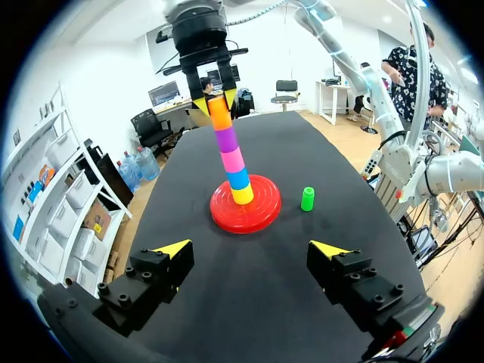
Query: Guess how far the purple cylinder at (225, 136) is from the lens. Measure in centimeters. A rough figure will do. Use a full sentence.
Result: The camera is separated from the purple cylinder at (225, 136) by 26 centimeters.
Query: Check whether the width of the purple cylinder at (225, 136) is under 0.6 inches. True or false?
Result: false
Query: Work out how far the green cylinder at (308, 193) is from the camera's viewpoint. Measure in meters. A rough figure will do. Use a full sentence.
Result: Measured from the camera, the green cylinder at (308, 193) is 0.32 meters away.
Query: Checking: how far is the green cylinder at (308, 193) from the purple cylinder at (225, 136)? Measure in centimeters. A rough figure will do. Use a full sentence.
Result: The distance separating the green cylinder at (308, 193) and the purple cylinder at (225, 136) is roughly 20 centimeters.
